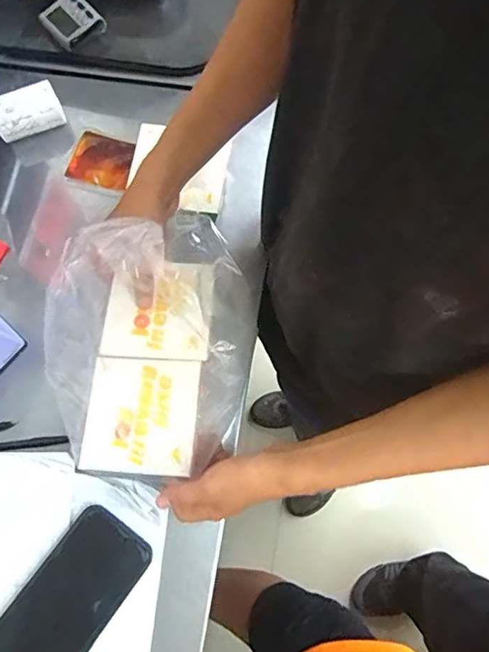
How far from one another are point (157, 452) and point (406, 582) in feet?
3.03

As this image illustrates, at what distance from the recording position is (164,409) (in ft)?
1.50

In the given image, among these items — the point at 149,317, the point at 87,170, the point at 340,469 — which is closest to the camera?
the point at 340,469

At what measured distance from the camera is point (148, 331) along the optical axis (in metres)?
0.48

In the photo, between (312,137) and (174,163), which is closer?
(312,137)

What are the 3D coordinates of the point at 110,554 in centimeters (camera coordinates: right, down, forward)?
(-12.5, 21.2, 44.4)

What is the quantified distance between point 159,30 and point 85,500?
2.158ft

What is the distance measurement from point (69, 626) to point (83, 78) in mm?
631

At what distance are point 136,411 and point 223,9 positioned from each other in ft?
2.08

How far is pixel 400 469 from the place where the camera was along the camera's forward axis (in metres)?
0.36

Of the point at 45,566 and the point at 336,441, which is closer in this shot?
the point at 336,441

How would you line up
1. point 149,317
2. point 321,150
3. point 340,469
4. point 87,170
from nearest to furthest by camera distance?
point 321,150 < point 340,469 < point 149,317 < point 87,170

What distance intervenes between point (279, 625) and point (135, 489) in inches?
11.62

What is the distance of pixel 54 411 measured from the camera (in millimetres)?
518

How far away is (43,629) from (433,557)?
988 millimetres

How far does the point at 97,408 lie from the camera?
1.503ft

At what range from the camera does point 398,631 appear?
1057mm

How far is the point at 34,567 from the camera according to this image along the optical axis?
45.2 centimetres

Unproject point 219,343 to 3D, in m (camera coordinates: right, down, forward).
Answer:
(-0.027, 0.019, 0.516)

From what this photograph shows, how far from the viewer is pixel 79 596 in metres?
0.43

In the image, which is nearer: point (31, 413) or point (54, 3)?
point (31, 413)

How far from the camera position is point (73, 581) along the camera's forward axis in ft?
1.43

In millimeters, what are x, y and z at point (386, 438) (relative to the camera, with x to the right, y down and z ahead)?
(107, 85, 366)
